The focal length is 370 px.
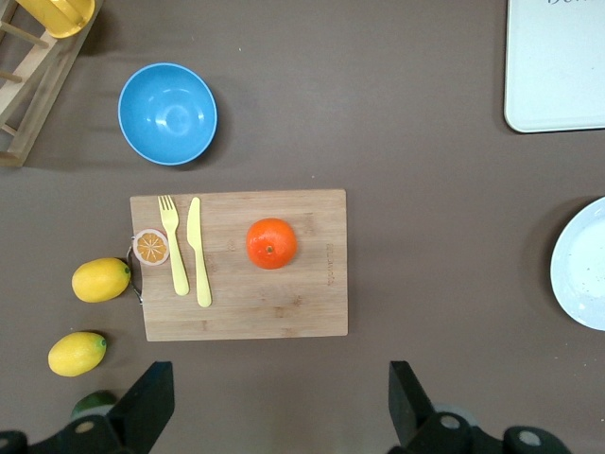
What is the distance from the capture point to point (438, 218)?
0.578m

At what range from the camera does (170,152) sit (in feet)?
1.745

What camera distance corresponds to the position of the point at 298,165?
562 millimetres

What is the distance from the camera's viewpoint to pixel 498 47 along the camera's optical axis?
53.5 centimetres

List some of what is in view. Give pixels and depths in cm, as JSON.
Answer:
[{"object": "board", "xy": [274, 307], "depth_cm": 58.9}]

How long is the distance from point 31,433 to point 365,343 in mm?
600

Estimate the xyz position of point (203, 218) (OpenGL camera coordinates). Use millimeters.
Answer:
(-156, 20, -562)

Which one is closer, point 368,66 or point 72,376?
point 368,66

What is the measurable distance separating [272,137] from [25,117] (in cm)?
35.6

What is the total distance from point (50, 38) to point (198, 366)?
0.527m

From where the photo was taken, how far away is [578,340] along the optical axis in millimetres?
617

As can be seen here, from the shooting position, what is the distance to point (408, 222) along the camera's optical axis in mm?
579

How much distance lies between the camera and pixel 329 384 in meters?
0.624

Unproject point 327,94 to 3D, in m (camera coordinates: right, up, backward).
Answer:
(0.033, 0.204, -0.545)

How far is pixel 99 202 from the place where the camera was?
1.861 ft

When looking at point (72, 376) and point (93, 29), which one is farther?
point (72, 376)

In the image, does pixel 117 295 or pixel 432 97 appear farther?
pixel 117 295

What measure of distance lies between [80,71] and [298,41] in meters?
0.323
